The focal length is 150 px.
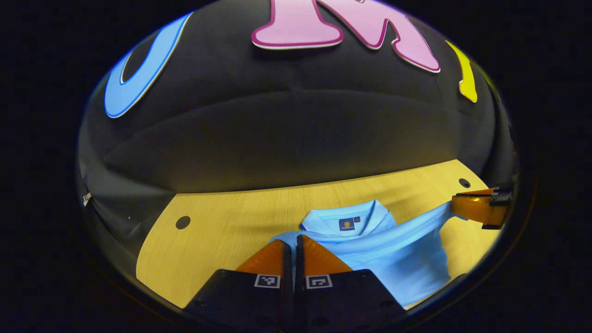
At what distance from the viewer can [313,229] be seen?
0.806 feet

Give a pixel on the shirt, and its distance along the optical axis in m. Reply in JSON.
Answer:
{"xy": [393, 259], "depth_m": 0.146}

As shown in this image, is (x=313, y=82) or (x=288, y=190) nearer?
(x=313, y=82)

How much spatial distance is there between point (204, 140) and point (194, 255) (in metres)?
0.257

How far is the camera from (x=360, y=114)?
207mm

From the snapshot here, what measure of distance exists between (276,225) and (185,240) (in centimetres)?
22.3

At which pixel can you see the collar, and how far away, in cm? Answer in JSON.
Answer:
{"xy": [344, 222], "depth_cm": 26.0}

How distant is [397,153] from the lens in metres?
0.280

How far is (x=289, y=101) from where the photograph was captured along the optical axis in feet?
0.617

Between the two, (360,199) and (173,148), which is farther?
(360,199)

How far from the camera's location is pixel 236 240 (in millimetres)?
238

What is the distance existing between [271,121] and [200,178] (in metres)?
0.243

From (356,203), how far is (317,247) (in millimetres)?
213

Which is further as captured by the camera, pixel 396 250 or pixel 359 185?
pixel 359 185

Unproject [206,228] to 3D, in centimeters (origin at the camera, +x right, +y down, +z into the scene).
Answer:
(-19.6, 15.0, 26.4)

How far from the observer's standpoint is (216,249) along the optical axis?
0.712 feet

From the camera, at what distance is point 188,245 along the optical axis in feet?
0.711

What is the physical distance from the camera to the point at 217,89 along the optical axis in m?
0.161

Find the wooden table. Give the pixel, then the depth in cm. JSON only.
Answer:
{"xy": [222, 226], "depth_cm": 27.0}

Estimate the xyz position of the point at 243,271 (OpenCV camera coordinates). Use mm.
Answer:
(-32, 72, 67)
